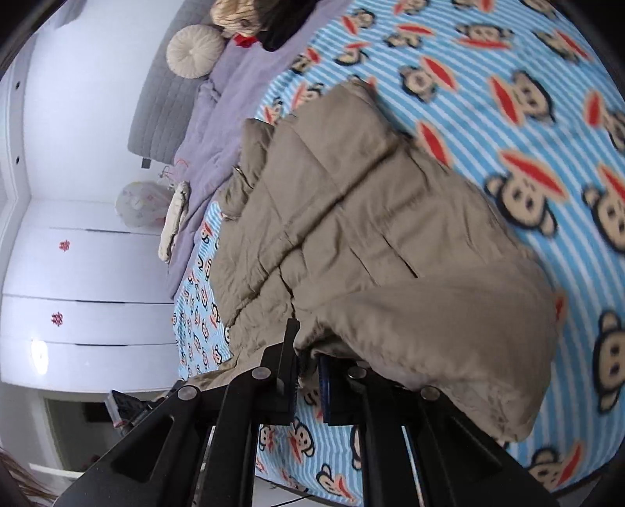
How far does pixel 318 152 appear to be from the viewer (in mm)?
258

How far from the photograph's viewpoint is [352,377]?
0.073m

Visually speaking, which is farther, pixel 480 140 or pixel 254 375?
pixel 480 140

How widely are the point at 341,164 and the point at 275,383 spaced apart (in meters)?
0.222

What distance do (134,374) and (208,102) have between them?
6.437 ft

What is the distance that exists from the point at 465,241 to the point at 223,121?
2.831ft

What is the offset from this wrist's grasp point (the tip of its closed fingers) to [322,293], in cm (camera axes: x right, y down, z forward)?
(1.6, -0.6, 14.2)

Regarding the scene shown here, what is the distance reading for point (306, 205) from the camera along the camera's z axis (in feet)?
0.887

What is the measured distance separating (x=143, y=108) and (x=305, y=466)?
6.495 ft

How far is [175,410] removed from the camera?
0.177 ft

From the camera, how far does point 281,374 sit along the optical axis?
0.256 feet

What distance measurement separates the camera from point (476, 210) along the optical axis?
153 millimetres

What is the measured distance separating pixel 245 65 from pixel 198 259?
73.7 cm

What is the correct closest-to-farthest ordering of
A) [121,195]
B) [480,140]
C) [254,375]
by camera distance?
[254,375], [480,140], [121,195]

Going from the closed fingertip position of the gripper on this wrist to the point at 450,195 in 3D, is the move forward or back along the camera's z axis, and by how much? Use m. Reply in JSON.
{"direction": "forward", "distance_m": 0.042}

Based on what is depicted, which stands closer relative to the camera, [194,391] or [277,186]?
[194,391]

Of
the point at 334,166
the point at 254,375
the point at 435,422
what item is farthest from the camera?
the point at 334,166

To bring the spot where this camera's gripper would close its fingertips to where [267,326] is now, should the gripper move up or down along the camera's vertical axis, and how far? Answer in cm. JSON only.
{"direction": "down", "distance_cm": 5.9}

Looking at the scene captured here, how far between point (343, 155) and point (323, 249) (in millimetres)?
107

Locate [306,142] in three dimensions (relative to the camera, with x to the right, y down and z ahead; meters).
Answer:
(0.000, -0.159, 0.280)

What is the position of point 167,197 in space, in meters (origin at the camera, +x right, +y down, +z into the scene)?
(-1.355, -0.675, 1.991)

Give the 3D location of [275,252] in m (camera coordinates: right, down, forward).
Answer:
(-0.043, -0.019, 0.326)

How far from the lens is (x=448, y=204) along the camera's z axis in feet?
0.565

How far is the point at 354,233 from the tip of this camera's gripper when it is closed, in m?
0.138

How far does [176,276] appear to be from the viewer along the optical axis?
106.2 cm

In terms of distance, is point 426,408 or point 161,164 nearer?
point 426,408

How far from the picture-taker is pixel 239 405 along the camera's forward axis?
0.194ft
